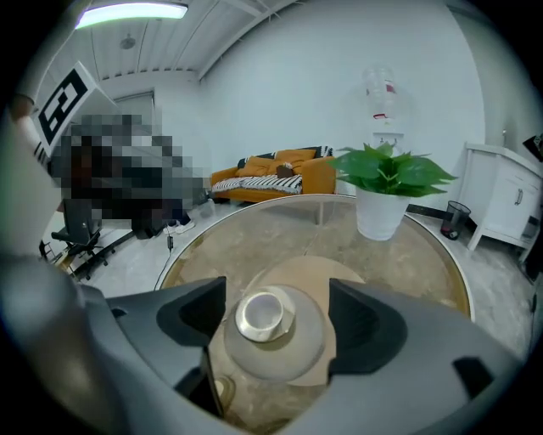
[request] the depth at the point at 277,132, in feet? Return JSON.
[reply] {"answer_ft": 5.3}
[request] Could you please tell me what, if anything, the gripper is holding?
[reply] Nothing; its jaws are open.
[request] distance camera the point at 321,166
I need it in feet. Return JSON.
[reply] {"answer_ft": 3.4}
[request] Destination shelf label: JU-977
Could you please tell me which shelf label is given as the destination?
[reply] JU-977
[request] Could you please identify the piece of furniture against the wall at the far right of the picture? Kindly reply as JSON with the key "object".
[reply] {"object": "white cabinet"}
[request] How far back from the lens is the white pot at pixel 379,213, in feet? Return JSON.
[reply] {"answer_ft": 0.6}
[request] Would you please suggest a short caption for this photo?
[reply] Gripper over a round table in a white room
